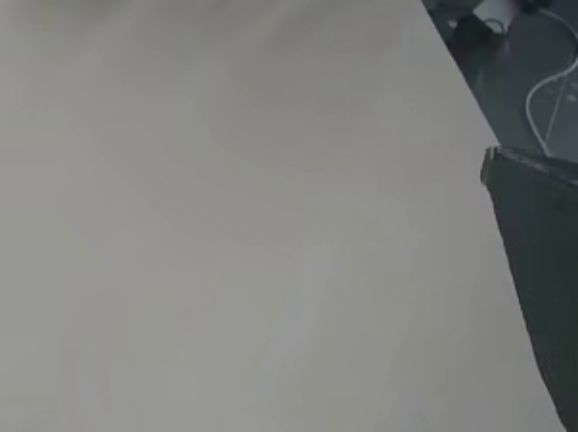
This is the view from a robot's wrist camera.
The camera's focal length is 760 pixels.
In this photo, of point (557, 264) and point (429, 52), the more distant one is point (429, 52).
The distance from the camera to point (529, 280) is 10 centimeters.
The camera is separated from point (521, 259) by 10 centimeters.
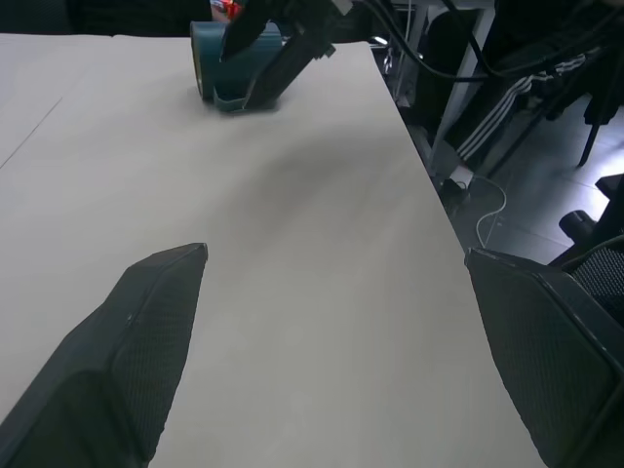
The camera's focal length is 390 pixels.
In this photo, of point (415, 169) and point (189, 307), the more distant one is point (415, 169).
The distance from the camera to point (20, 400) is 5 centimeters.
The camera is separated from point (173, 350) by 8 centimeters.
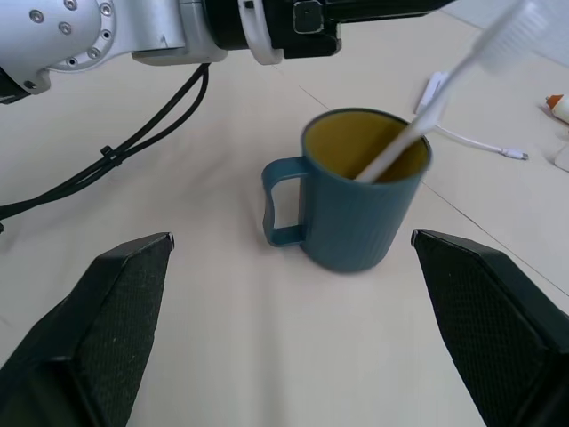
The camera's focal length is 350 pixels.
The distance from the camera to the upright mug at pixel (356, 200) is 20 centimeters.
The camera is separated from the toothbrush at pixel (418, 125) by 22 centimeters.
